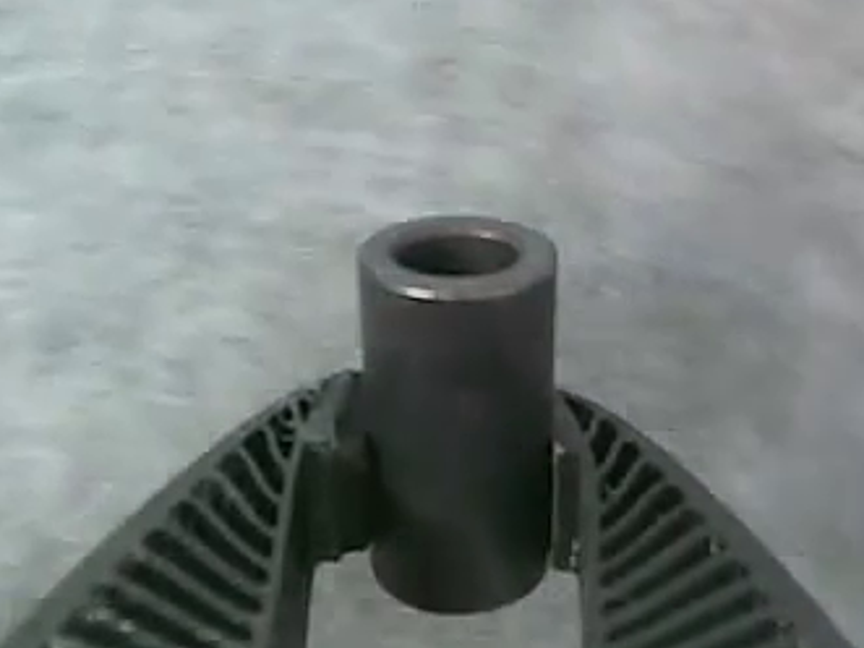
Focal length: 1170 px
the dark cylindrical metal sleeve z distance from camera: 11.9 cm
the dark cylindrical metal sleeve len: 4.3 cm
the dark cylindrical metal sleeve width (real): 2.1 cm
